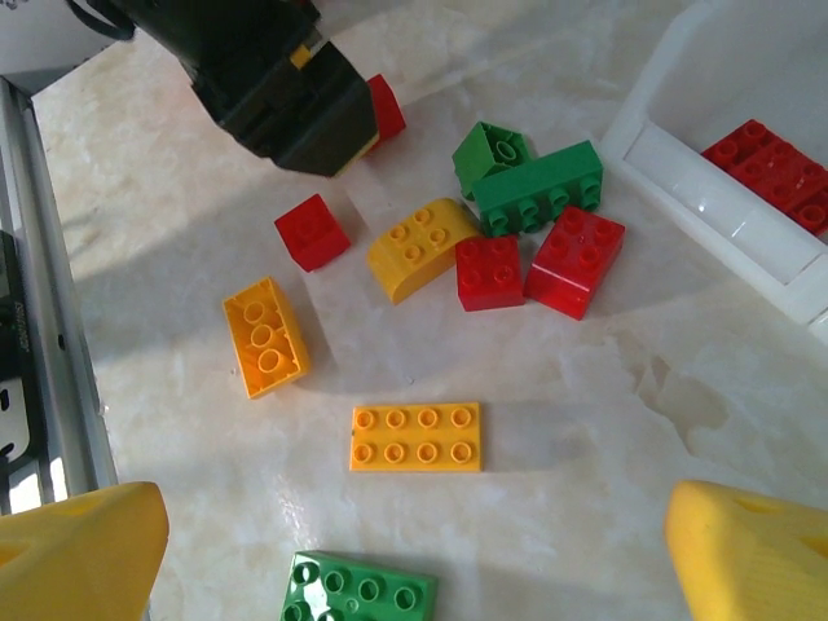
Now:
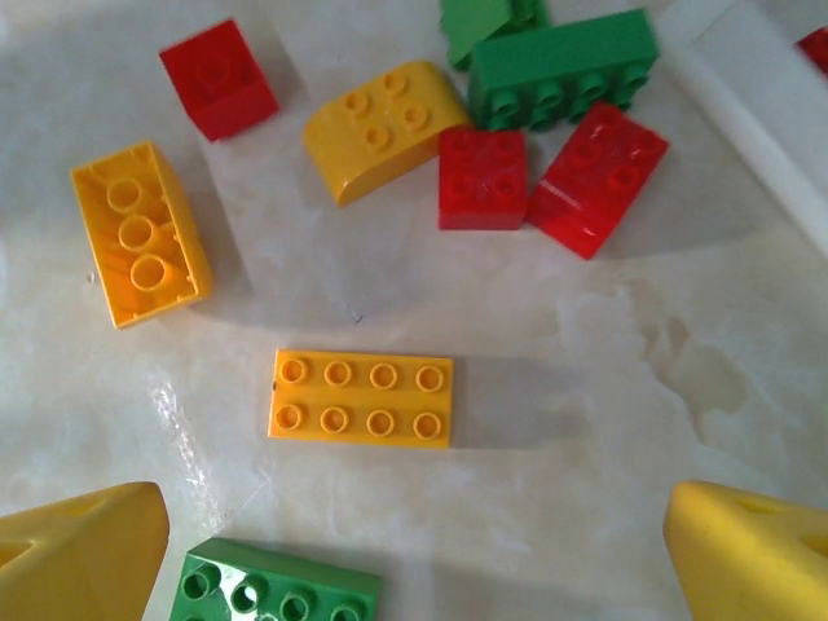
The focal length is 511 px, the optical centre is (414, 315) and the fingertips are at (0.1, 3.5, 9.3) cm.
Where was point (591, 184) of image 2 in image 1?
[569, 263]
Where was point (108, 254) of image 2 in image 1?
[244, 351]
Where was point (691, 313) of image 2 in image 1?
[669, 351]
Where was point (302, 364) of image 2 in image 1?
[370, 414]
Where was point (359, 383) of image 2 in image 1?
[410, 425]
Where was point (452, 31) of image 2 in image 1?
[461, 176]
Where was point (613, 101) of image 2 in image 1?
[582, 204]
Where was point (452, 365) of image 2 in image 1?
[478, 407]
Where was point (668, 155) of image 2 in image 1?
[632, 235]
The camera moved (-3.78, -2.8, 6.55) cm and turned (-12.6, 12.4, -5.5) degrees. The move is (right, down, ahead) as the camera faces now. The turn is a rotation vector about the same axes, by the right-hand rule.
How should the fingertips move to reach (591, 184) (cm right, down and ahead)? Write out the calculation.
Match in image 1: (569, 263)
Lens distortion: small
Without the rotation = (569, 263) rotated by (12.6, -12.4, 5.5) degrees = (468, 160)
Shift in x = 468 - 591 = -123 px
Pixels from centre = 468 - 414 = 54 px
Depth = (focal length · move right - pixels from centre · move ahead) / shift = (511 · (-3.78) - 54 · 6.55) / (-123) = (-1931.58 - 353.7) / (-123) = -2285.28 / (-123) = 18.6 cm
Right of the camera = (x - centre x) · depth / focal length = (591 - 414) · 18.6 / 511 = 6.4 cm
Down from the camera = (y - centre y) · depth / focal length = (184 - 315) · 18.6 / 511 = -4.8 cm
Offset = (right, down, depth) - fingertips = (6.4, -4.8, 18.6) - (0.1, 3.5, 9.3) = (6.3, -8.3, 9.3) cm
Would the fingertips close on that exact spot? no
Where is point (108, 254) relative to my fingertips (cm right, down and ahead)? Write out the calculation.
Match in image 1: (244, 351)
Lens distortion: small
Without the rotation = (244, 351) rotated by (12.6, -12.4, 5.5) degrees = (108, 211)
Shift in y = 211 - 254 = -43 px
Pixels from centre = 211 - 315 = -104 px
Depth = (focal length · move down - pixels from centre · move ahead) / shift = (511 · (-2.8) - (-104) · 6.55) / (-43) = (-1430.8 - (-681.2)) / (-43) = -749.6 / (-43) = 17.4 cm
Right of the camera ≈ -10.6 cm
Down from the camera ≈ -2.1 cm
Offset = (right, down, depth) - fingertips = (-10.6, -2.1, 17.4) - (0.1, 3.5, 9.3) = (-10.7, -5.6, 8.1) cm
Would the fingertips close on that exact spot? no
